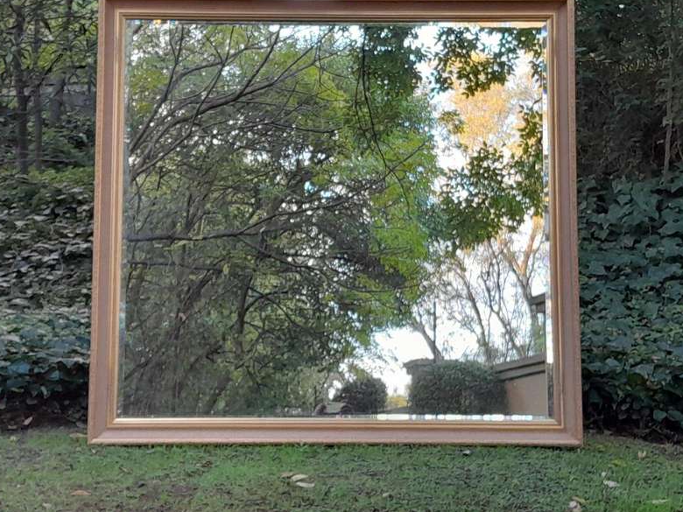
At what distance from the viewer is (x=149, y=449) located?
9.10 ft

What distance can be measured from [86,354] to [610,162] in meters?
3.61

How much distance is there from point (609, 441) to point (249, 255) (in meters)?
1.89

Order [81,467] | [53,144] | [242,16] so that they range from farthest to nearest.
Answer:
[53,144] → [242,16] → [81,467]

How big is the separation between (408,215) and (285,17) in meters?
1.11

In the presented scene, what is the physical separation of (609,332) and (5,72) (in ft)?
14.2

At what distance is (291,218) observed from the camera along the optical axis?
3.10 metres

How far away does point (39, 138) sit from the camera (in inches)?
179

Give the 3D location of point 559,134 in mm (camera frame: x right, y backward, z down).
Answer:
(1003, -2939, -561)

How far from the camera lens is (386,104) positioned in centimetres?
312

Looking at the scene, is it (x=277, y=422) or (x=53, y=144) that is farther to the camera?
(x=53, y=144)

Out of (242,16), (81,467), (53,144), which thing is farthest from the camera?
(53,144)

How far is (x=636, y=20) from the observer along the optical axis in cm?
450

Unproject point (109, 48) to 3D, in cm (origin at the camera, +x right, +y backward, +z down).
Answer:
(-108, -298, -97)

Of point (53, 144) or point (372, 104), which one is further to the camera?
point (53, 144)

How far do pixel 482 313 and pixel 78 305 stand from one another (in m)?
2.25

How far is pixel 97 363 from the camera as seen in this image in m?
2.85

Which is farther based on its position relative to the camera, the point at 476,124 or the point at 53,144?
the point at 53,144

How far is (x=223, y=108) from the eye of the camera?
124 inches

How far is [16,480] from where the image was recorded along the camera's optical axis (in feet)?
8.07

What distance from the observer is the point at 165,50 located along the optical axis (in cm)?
305

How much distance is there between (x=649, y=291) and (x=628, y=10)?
2122mm

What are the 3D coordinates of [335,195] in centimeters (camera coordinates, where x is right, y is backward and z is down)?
(-3, -310, -29)
